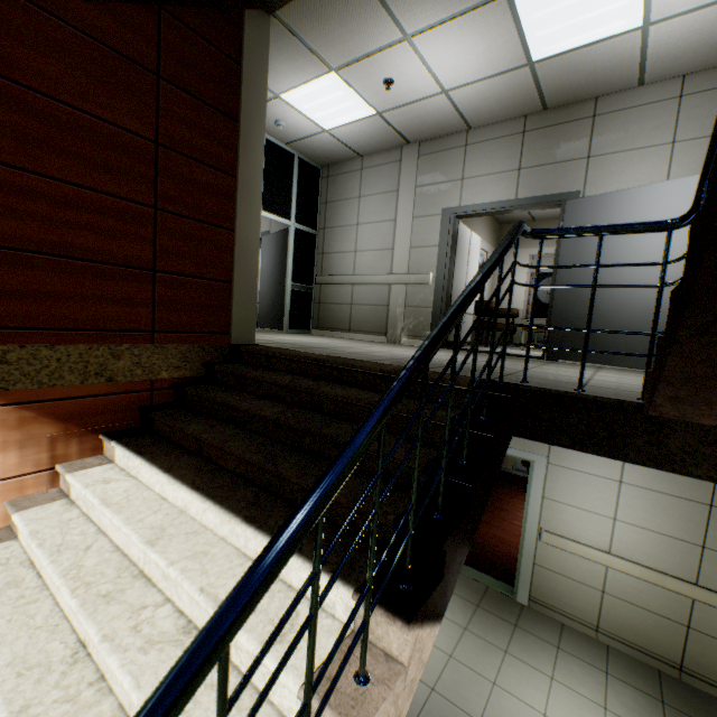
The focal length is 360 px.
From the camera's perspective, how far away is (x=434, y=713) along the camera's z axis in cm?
358

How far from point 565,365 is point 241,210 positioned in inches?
153

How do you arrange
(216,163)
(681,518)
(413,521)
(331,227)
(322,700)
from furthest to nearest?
(331,227)
(681,518)
(216,163)
(413,521)
(322,700)

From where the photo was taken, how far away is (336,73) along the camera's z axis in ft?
14.3

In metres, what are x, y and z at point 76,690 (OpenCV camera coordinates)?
(-1.12, 1.32, 1.42)

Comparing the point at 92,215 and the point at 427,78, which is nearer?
the point at 92,215

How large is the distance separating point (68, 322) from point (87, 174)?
1053mm

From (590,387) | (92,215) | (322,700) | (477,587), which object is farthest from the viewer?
(477,587)

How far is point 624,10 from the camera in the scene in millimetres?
3240

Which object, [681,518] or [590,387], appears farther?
[681,518]

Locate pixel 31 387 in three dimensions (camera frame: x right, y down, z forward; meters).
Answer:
(-2.19, 0.19, 2.40)

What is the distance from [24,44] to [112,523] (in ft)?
9.71

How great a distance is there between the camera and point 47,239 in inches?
94.5

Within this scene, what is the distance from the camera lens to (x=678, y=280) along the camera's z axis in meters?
1.86

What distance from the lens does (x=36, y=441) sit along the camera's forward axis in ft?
8.14

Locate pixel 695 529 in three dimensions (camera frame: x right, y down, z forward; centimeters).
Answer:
(380, 193, 405)

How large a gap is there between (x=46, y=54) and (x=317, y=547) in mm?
3362

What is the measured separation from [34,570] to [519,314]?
10.1 meters

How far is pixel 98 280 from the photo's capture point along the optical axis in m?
2.66

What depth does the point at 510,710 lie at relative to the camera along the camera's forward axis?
3662 millimetres

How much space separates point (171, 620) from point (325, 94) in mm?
5676

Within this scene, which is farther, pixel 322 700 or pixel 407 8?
pixel 407 8

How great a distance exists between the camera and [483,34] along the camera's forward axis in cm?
361
